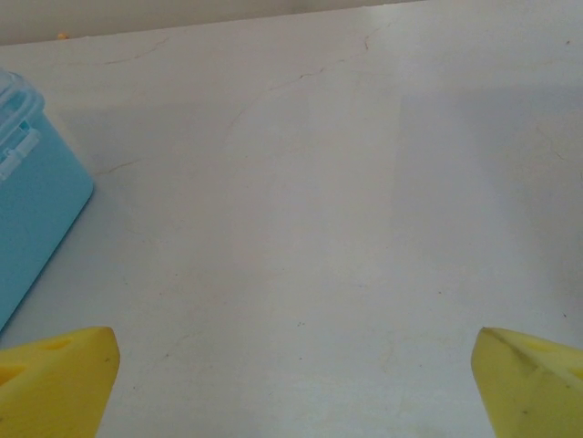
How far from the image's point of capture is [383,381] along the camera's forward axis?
14.5 centimetres

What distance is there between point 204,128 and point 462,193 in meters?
0.18

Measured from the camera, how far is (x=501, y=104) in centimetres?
23.6

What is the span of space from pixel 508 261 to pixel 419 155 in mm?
82

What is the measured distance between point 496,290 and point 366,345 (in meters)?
0.06

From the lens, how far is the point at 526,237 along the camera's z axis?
6.86 inches

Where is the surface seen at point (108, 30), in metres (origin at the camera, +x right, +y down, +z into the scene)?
(-0.223, -0.232, 0.437)

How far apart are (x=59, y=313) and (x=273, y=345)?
0.12 meters

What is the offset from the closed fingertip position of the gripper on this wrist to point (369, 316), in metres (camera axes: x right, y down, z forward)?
(0.035, 0.011, 0.069)

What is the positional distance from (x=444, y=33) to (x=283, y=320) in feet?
0.92

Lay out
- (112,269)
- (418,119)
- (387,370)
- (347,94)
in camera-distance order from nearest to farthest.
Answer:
(387,370) < (112,269) < (418,119) < (347,94)

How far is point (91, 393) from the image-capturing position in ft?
0.28

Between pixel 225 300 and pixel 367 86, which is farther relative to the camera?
pixel 367 86

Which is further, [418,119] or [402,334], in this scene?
[418,119]

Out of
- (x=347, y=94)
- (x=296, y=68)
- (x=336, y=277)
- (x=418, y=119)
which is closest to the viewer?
(x=336, y=277)

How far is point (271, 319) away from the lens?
169 mm

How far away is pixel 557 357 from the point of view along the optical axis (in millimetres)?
75

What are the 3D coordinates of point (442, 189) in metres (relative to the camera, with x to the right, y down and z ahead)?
(0.086, -0.017, 0.201)

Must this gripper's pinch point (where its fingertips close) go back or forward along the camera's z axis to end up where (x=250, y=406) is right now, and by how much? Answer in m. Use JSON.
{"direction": "forward", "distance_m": 0.053}

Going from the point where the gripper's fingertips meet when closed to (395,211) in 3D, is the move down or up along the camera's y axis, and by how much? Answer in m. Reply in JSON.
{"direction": "up", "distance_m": 0.038}

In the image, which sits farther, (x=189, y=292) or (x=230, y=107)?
(x=230, y=107)

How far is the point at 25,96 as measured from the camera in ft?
0.61

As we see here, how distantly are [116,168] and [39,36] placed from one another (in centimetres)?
34.5

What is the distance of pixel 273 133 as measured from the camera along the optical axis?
0.25 meters

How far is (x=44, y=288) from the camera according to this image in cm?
19.9

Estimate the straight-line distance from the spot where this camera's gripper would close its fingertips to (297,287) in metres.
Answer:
0.08

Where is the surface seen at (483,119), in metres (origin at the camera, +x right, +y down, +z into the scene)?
(0.125, -0.065, 0.230)
